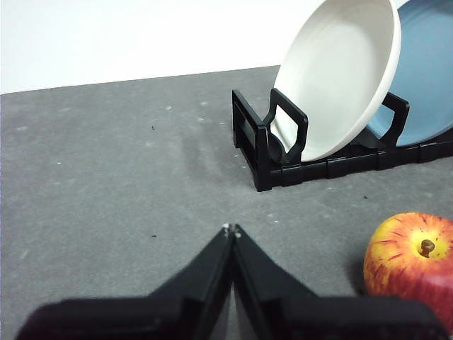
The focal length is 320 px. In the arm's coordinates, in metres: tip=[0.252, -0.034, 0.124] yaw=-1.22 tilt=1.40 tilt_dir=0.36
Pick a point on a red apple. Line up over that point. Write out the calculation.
Red apple: at (414, 256)
Where the gripper would land: below the image
Error right in the image ~ 0.106 m
Error up in the image ~ 0.038 m
Image right, in the arm's axes = (cos(yaw), sin(yaw)) = (cos(-1.22), sin(-1.22)) = (0.344, -0.939)
Image up, in the arm's axes = (-sin(yaw), cos(yaw)) = (0.939, 0.344)
Move = error right * image right + error up * image up = 0.106 * (0.344, -0.939) + 0.038 * (0.939, 0.344) = (0.072, -0.086) m
New position = tip + move = (0.252, -0.034) + (0.072, -0.086) = (0.324, -0.120) m
Distance to move = sqrt(0.072**2 + (-0.086)**2) = 0.112 m
Lined up before the move (within 0.02 m)? 0.112 >= 0.02, so no
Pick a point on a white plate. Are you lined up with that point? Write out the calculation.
White plate: at (337, 75)
Where the gripper would land: below the image
Error right in the image ~ 0.123 m
Error up in the image ~ 0.282 m
Image right, in the arm's axes = (cos(yaw), sin(yaw)) = (cos(-1.22), sin(-1.22)) = (0.344, -0.939)
Image up, in the arm's axes = (-sin(yaw), cos(yaw)) = (0.939, 0.344)
Move = error right * image right + error up * image up = 0.123 * (0.344, -0.939) + 0.282 * (0.939, 0.344) = (0.307, -0.018) m
New position = tip + move = (0.252, -0.034) + (0.307, -0.018) = (0.559, -0.052) m
Distance to move = sqrt(0.307**2 + (-0.018)**2) = 0.308 m
Lined up (within 0.02 m)? 0.308 >= 0.02, so no
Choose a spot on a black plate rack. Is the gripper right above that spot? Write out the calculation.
Black plate rack: at (263, 152)
Where the gripper would land: below the image
Error right in the image ~ 0.031 m
Error up in the image ~ 0.201 m
Image right, in the arm's axes = (cos(yaw), sin(yaw)) = (cos(-1.22), sin(-1.22)) = (0.344, -0.939)
Image up, in the arm's axes = (-sin(yaw), cos(yaw)) = (0.939, 0.344)
Move = error right * image right + error up * image up = 0.031 * (0.344, -0.939) + 0.201 * (0.939, 0.344) = (0.199, 0.040) m
New position = tip + move = (0.252, -0.034) + (0.199, 0.040) = (0.451, 0.006) m
Distance to move = sqrt(0.199**2 + 0.040**2) = 0.203 m
Lined up (within 0.02 m)? 0.203 >= 0.02, so no
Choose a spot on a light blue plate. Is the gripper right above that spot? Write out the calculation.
Light blue plate: at (425, 70)
Where the gripper would land: below the image
Error right in the image ~ 0.237 m
Error up in the image ~ 0.304 m
Image right, in the arm's axes = (cos(yaw), sin(yaw)) = (cos(-1.22), sin(-1.22)) = (0.344, -0.939)
Image up, in the arm's axes = (-sin(yaw), cos(yaw)) = (0.939, 0.344)
Move = error right * image right + error up * image up = 0.237 * (0.344, -0.939) + 0.304 * (0.939, 0.344) = (0.367, -0.118) m
New position = tip + move = (0.252, -0.034) + (0.367, -0.118) = (0.619, -0.152) m
Distance to move = sqrt(0.367**2 + (-0.118)**2) = 0.386 m
Lined up (within 0.02 m)? 0.386 >= 0.02, so no
